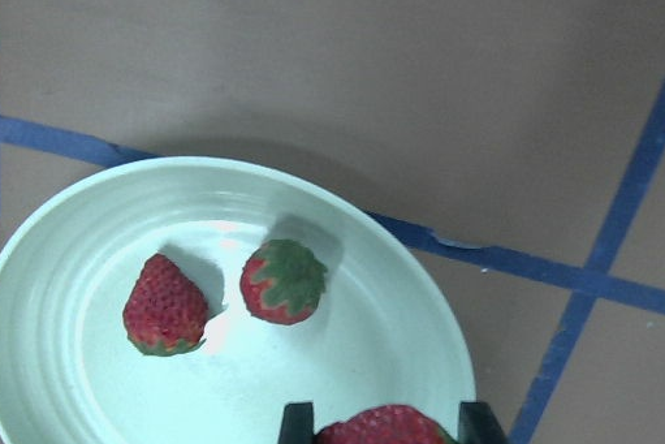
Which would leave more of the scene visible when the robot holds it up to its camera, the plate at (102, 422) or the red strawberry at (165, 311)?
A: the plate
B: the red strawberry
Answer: B
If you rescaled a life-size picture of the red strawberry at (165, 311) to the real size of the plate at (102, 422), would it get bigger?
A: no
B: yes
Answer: B
